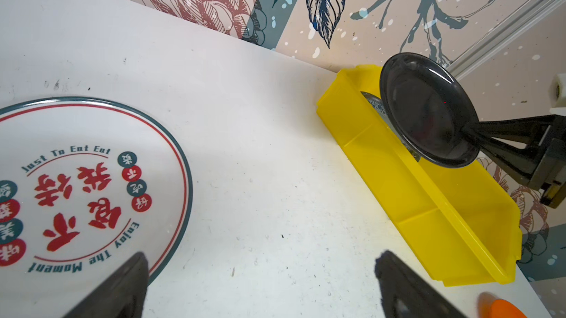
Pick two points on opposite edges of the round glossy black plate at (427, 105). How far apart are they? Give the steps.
True size ≈ 15.4 cm
Edges: (384, 64), (476, 155)
Size in pixels = √((476 − 384)² + (155 − 64)²) = 129 px
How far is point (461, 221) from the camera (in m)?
0.325
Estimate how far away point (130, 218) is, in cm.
22.7
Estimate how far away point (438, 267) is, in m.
0.362
